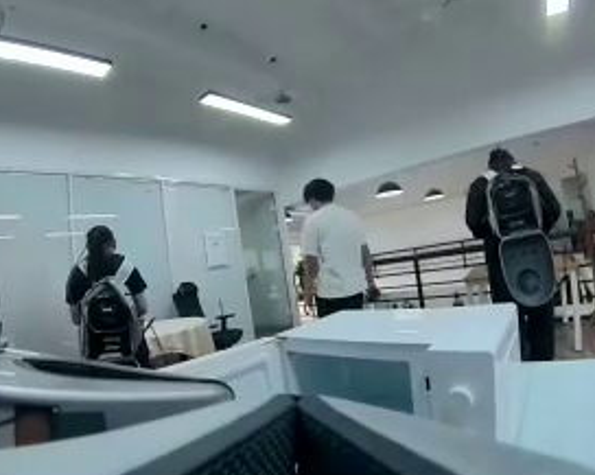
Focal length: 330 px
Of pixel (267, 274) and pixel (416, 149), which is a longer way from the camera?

Looks like pixel (267, 274).

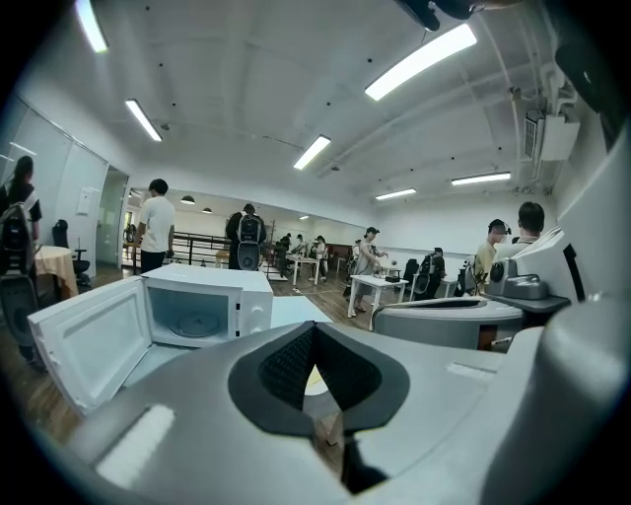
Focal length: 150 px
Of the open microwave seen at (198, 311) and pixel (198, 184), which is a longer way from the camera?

Looks like pixel (198, 184).

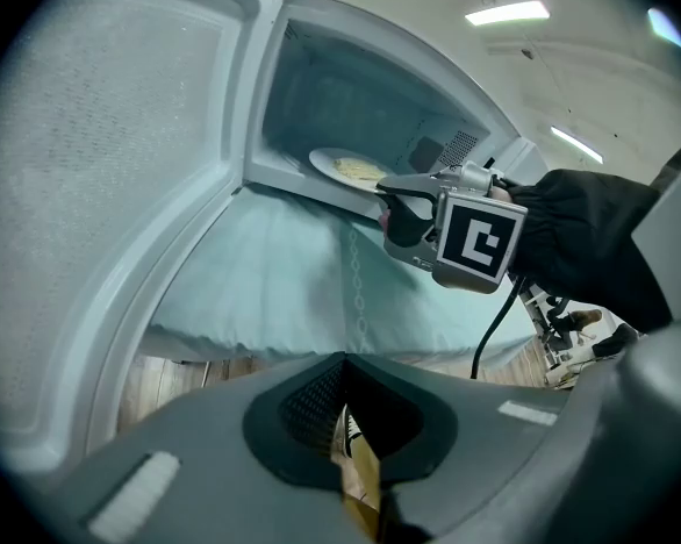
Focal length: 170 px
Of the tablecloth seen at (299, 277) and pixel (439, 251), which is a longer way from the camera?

Looks like the tablecloth seen at (299, 277).

